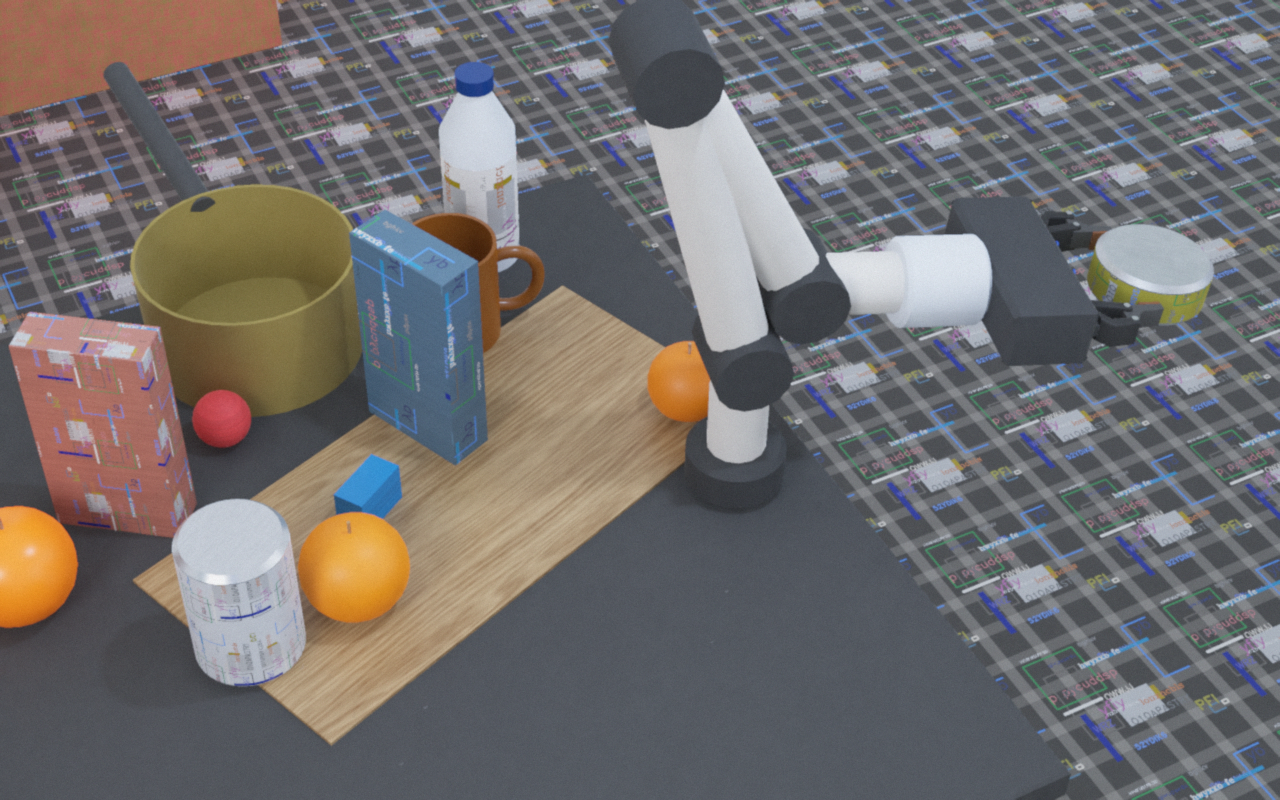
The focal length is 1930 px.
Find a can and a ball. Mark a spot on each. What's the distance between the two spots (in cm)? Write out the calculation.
Can: at (1151, 270), depth ≈ 137.1 cm
Ball: at (221, 418), depth ≈ 142.1 cm
Difference in the image plane ≈ 68.0 cm
Depth difference = 142.1 - 137.1 = 5.0 cm
Straight-line distance = √(difference in the image plane² + depth difference²) = √(68.0² + 5.0²) = 68.2 cm
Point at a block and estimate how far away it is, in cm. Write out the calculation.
Location: (370, 489)
Edge pixels: (351, 475), (389, 510)
Size in pixels = √((389 - 351)² + (510 - 475)²) = 52 px
Actual size ≈ 3.8 cm
Depth = focal length × actual size / size in pixels = 1930 × 3.8 / 52 = 141.0 cm
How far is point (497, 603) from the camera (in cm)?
133.9
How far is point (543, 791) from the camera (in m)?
1.23
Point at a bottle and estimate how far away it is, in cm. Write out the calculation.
Location: (480, 156)
Edge pixels: (474, 62), (480, 219)
Size in pixels = √((480 - 474)² + (219 - 62)²) = 157 px
Actual size ≈ 12.9 cm
Depth = focal length × actual size / size in pixels = 1930 × 12.9 / 157 = 158.6 cm
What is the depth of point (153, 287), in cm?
151.2
